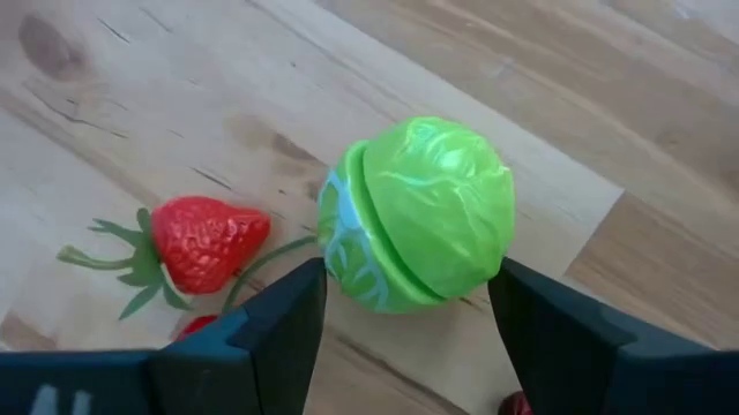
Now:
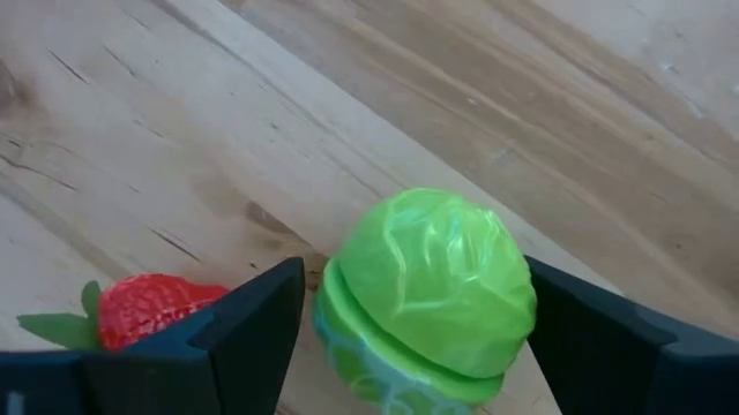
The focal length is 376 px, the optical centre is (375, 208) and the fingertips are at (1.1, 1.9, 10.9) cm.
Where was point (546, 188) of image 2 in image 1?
[543, 98]
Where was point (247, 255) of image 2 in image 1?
[276, 182]
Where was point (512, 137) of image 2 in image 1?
[509, 55]
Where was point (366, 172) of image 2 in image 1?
[377, 98]
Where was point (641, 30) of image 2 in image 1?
out of view
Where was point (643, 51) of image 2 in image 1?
out of view
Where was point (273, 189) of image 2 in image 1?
[295, 121]
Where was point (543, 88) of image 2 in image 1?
[536, 7]
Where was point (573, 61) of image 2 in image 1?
out of view
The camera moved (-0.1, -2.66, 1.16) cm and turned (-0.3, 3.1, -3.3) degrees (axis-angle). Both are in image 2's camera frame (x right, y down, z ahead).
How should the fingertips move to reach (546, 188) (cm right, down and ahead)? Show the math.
In image 1: (543, 98)
Lens distortion: small
Without the rotation = (543, 98) rotated by (0.3, -3.1, 3.3) degrees = (525, 107)
Shift in y = 107 − 188 = -81 px
Pixels from centre = 107 − 208 = -101 px
Depth = (focal length × move down − pixels from centre × move ahead) ÷ shift = (376 × (-2.66) − (-101) × 1.16) ÷ (-81) = (-1000.16 − (-117.16)) ÷ (-81) = -883 ÷ (-81) = 10.9 cm
Right of the camera = (x − centre x) × depth ÷ focal length = (546 − 375) × 10.9 ÷ 376 = 5.0 cm
Down from the camera = (y − centre y) × depth ÷ focal length = (188 − 208) × 10.9 ÷ 376 = -0.6 cm
Offset = (right, down, depth) − fingertips = (5.0, -0.6, 10.9) − (1.1, 1.9, 10.9) = (3.9, -2.5, 0.0) cm
Is that point where the fingertips would close? no
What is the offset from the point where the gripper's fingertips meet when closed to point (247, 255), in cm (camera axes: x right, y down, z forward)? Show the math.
In image 1: (276, 182)
Lens distortion: small
Without the rotation = (276, 182) rotated by (0.3, -3.1, 3.3) degrees = (256, 173)
Shift in y = 173 − 255 = -82 px
Pixels from centre = 173 − 208 = -35 px
Depth = (focal length × move down − pixels from centre × move ahead) ÷ shift = (376 × (-2.66) − (-35) × 1.16) ÷ (-82) = (-1000.16 − (-40.6)) ÷ (-82) = -959.56 ÷ (-82) = 11.7 cm
Right of the camera = (x − centre x) × depth ÷ focal length = (247 − 375) × 11.7 ÷ 376 = -4.0 cm
Down from the camera = (y − centre y) × depth ÷ focal length = (255 − 208) × 11.7 ÷ 376 = 1.5 cm
Offset = (right, down, depth) − fingertips = (-4.0, 1.5, 11.7) − (1.1, 1.9, 10.9) = (-5.1, -0.4, 0.8) cm
Is that point where the fingertips would close? no
